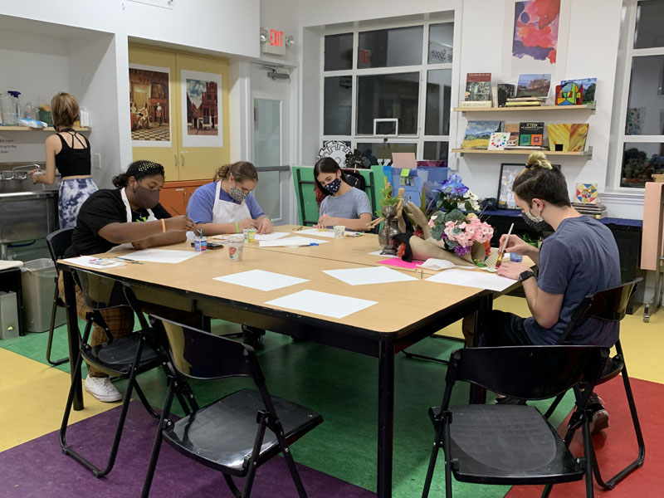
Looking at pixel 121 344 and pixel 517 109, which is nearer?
pixel 121 344

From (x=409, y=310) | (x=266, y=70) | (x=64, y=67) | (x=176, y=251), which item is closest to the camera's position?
(x=409, y=310)

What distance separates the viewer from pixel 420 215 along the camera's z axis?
122 inches

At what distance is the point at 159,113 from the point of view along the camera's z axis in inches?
227

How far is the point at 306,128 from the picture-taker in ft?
24.0

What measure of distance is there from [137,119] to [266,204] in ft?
6.72

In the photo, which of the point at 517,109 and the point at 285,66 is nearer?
the point at 517,109

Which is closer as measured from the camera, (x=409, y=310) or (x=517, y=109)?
(x=409, y=310)

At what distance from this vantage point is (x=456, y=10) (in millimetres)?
5984

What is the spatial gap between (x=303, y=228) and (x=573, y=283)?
7.73ft

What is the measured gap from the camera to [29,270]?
13.4 feet

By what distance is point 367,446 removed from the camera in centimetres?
264

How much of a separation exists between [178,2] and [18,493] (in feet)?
15.0

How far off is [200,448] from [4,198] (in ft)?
11.7

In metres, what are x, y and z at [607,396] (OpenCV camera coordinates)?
(1.52, 0.81, 3.22)

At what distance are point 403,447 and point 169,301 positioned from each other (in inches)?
48.5

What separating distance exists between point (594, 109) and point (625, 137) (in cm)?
51

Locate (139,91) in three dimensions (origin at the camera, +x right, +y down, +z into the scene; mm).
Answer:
(-1831, -1492, 5543)

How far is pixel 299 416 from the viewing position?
6.55 feet

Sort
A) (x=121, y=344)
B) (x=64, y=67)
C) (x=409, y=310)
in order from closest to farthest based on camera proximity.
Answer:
(x=409, y=310)
(x=121, y=344)
(x=64, y=67)

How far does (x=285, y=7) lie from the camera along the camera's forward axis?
22.4ft

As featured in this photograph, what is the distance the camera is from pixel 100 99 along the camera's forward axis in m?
5.23

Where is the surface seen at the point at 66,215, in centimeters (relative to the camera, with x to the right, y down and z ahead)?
(-215, -27, 474)
